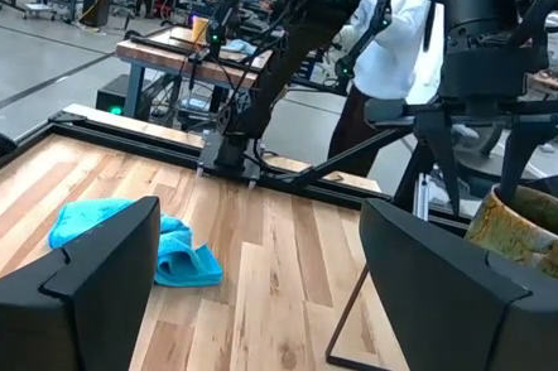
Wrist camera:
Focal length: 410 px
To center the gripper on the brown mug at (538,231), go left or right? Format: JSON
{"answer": "right"}

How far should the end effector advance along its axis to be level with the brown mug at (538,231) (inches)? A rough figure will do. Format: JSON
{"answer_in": 6}

